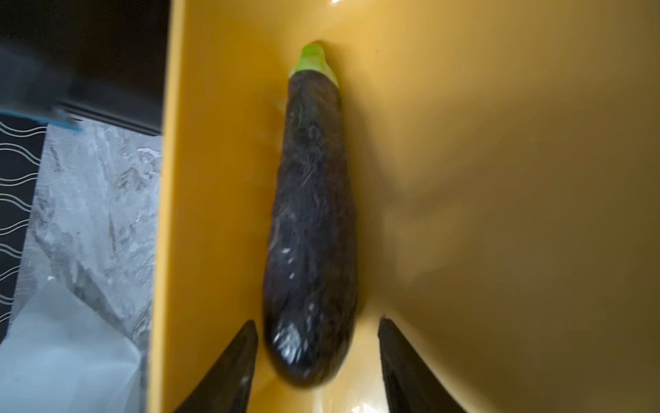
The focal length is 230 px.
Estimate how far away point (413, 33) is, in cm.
11.4
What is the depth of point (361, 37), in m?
0.124
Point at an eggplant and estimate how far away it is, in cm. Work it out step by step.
Position in the image: (310, 277)
Edges: (308, 387), (316, 44)
Size in the image = sqrt((316 - 308)^2 + (387 - 44)^2) = 343 px
Actual size: about 13.8 cm
Depth = focal length * actual size / size in the image = 230 * 13.8 / 343 = 9.3 cm
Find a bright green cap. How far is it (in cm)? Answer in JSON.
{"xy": [312, 55], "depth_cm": 11.2}
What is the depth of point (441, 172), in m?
0.105
